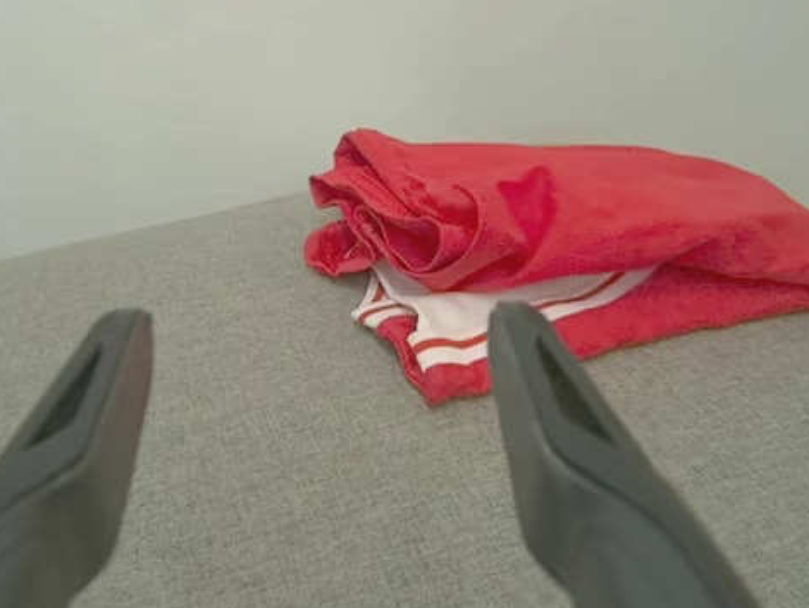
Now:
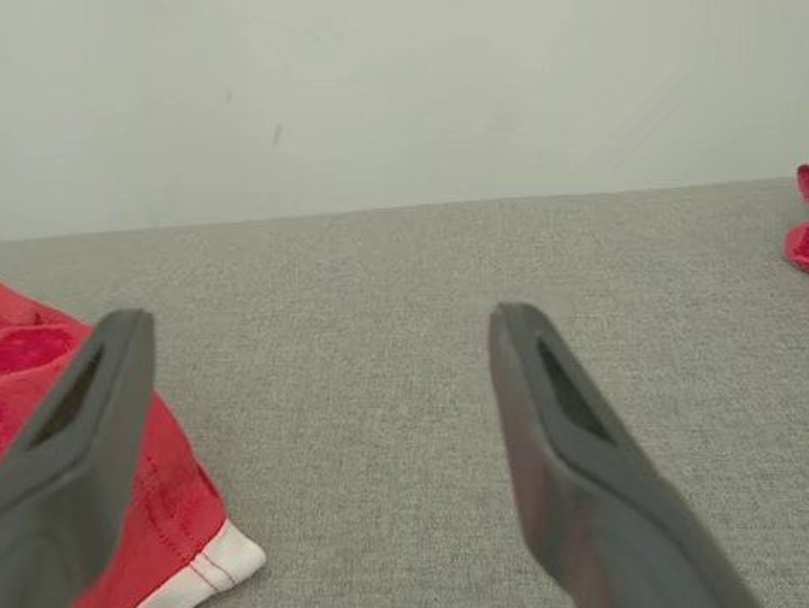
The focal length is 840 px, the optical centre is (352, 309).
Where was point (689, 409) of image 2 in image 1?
[193, 435]
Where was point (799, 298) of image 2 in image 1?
[312, 302]
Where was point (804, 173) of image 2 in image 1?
[313, 183]
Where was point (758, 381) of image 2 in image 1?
[261, 392]
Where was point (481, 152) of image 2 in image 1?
[69, 194]
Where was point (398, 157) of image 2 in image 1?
out of view
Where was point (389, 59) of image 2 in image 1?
out of view
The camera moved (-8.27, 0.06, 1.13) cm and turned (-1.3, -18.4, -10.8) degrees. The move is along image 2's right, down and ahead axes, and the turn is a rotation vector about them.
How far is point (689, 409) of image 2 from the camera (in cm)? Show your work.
Same point in image 1: (193, 435)
Lens distortion: small
Corrected for the turn = (193, 435) rotated by (1.3, 18.4, 10.8) degrees = (445, 408)
Shift in x = 445 - 689 = -244 px
Pixels from centre = 445 - 352 = 93 px
Depth = (focal length · move right - pixels from centre · move ahead) / shift = (840 · (-8.27) - 93 · 1.13) / (-244) = (-6946.8 - 105.09) / (-244) = -7051.89 / (-244) = 28.9 cm
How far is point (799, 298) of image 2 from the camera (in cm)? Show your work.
Same point in image 1: (312, 302)
Lens distortion: small
Corrected for the turn = (312, 302) rotated by (1.3, 18.4, 10.8) degrees = (590, 301)
Shift in x = 590 - 799 = -209 px
Pixels from centre = 590 - 352 = 238 px
Depth = (focal length · move right - pixels from centre · move ahead) / shift = (840 · (-8.27) - 238 · 1.13) / (-209) = (-6946.8 - 268.94) / (-209) = -7215.74 / (-209) = 34.5 cm
